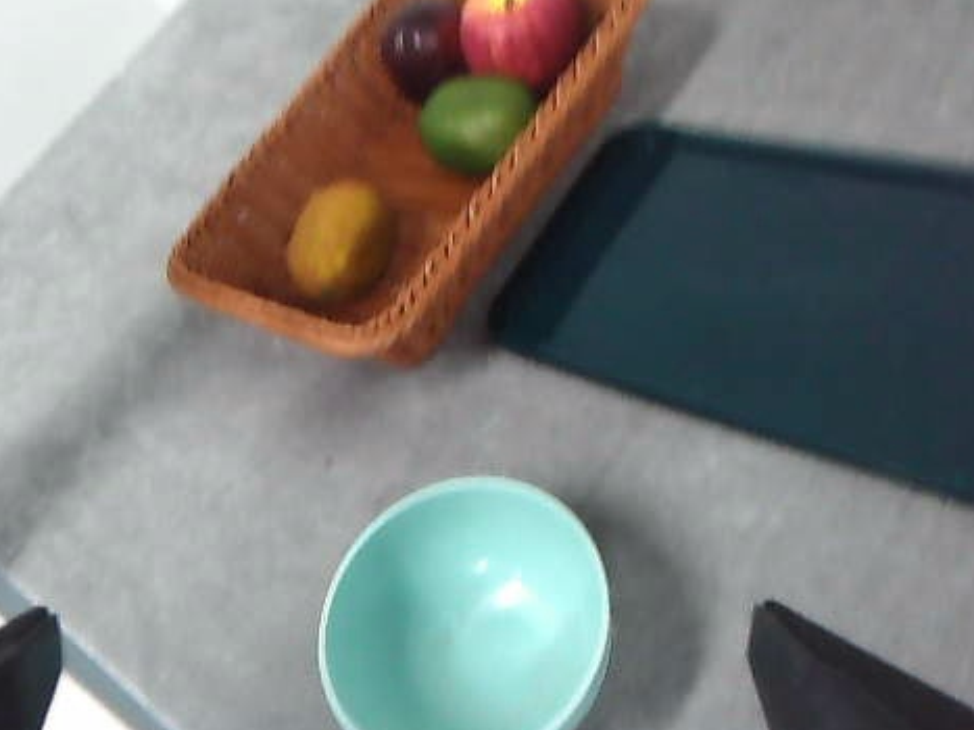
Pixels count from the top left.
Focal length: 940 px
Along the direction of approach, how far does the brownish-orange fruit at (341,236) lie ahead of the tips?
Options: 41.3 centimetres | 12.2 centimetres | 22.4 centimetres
41.3 centimetres
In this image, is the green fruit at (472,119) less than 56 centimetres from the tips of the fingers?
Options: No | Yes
Yes
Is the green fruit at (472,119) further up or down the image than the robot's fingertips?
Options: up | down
up
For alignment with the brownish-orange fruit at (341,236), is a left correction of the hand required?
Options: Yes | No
Yes
